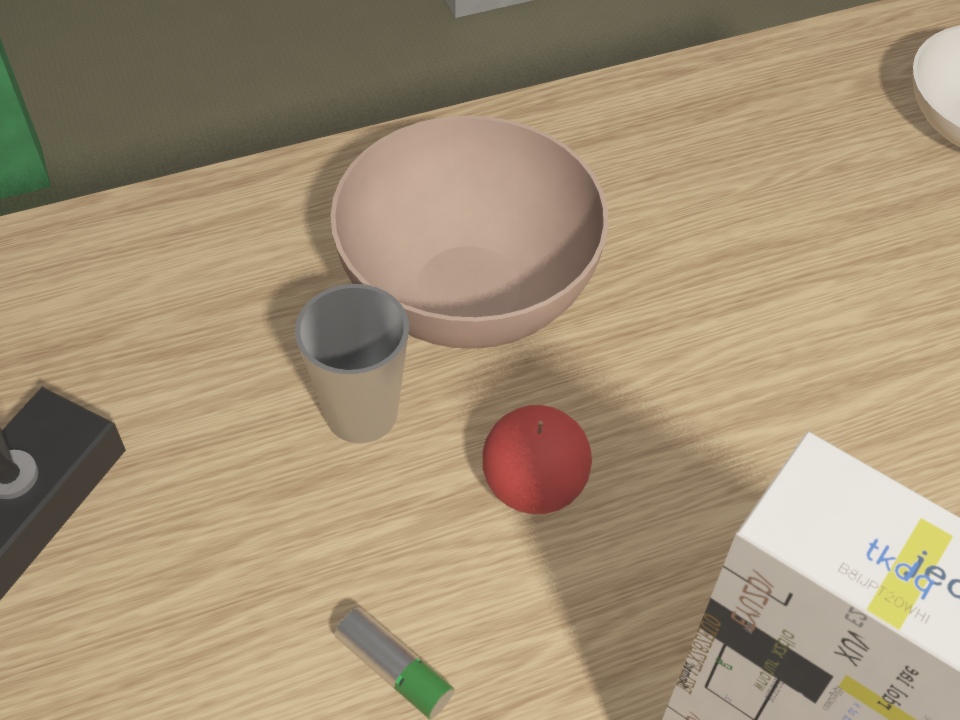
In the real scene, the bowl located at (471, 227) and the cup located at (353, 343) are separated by 149 mm, point to point.
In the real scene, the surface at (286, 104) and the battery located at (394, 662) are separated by 1700 mm, point to point.
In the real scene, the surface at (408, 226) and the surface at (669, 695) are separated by 359 mm, point to point.
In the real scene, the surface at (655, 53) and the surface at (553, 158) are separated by 1578 mm, point to point.
